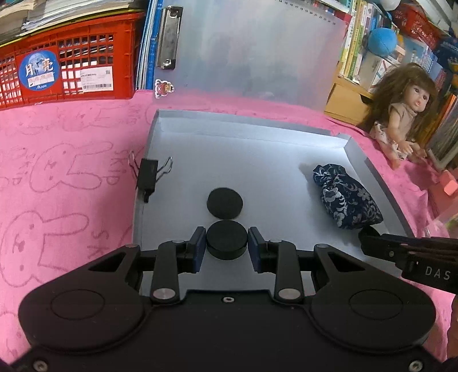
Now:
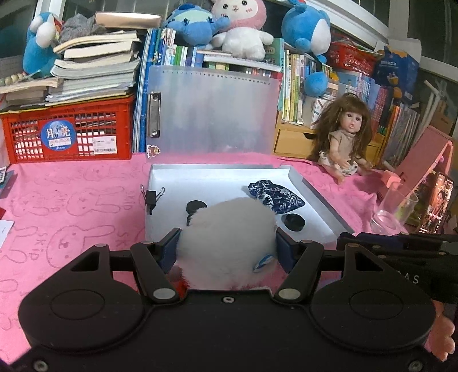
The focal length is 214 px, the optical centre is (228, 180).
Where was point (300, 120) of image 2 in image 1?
[357, 78]
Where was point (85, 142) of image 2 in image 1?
[71, 77]
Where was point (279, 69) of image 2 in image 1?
[346, 10]
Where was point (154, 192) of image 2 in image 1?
[154, 163]
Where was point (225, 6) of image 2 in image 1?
out of view
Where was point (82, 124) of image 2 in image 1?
[68, 54]
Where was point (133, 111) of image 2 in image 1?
[140, 33]
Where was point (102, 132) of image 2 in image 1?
[93, 62]
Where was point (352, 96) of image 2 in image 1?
[419, 69]
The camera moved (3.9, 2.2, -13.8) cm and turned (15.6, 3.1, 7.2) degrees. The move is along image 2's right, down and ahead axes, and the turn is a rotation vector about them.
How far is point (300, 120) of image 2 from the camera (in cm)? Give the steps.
Match in image 1: (357, 78)
Lens distortion: too large to triangulate
Estimated depth ~ 62.4 cm
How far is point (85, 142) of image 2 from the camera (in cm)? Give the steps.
Match in image 1: (71, 77)
Lens distortion: too large to triangulate
Estimated depth ~ 40.6 cm
